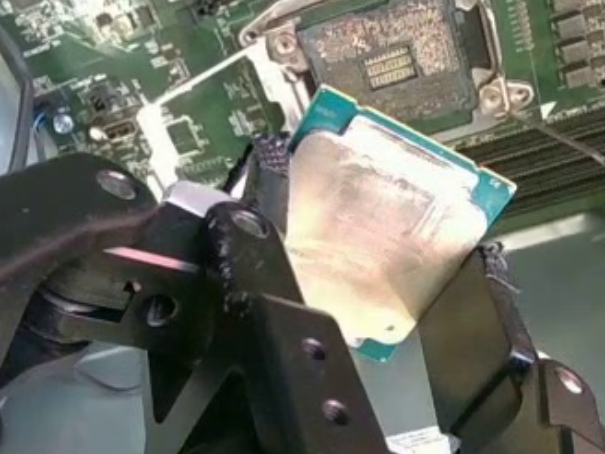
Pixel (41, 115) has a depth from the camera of 304 mm.
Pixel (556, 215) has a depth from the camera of 320 mm.
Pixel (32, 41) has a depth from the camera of 292 mm.
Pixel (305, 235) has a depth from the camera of 147 mm.
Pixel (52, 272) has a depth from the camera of 99 mm.
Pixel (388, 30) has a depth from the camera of 280 mm.
